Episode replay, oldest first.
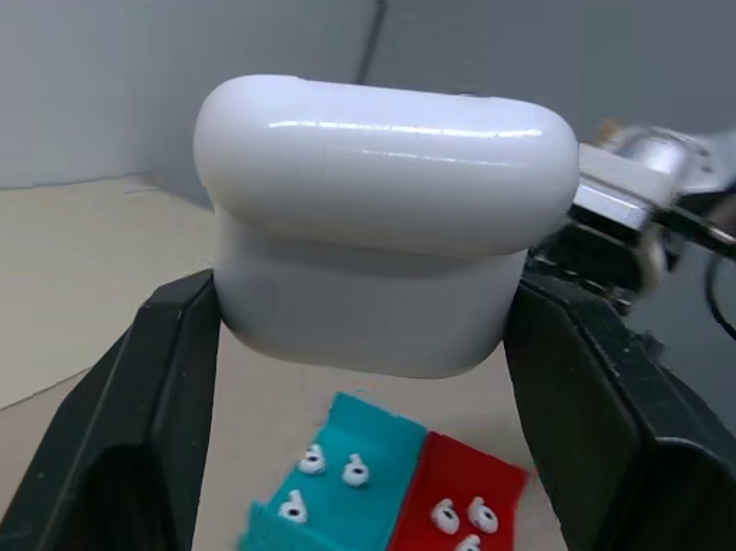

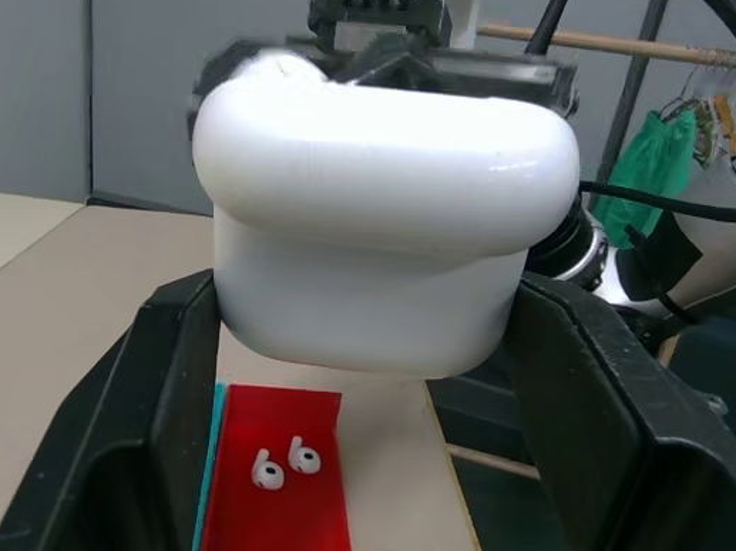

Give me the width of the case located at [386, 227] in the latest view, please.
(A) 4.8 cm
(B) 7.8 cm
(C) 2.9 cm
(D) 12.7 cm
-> A
